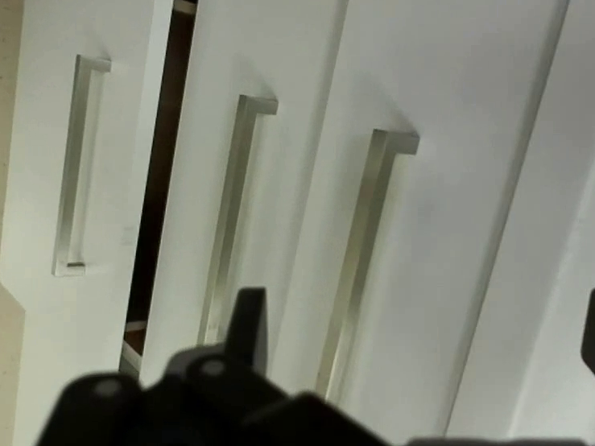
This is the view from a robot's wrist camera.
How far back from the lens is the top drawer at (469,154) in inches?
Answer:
13.6 inches
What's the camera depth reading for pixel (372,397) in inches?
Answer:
15.7 inches
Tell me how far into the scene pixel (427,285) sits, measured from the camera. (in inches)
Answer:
14.4 inches
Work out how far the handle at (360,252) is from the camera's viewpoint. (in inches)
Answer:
14.6 inches
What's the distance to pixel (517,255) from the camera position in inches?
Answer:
12.4 inches
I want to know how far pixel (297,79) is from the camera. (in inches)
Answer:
19.0 inches
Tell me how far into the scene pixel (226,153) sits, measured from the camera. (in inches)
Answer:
21.7 inches
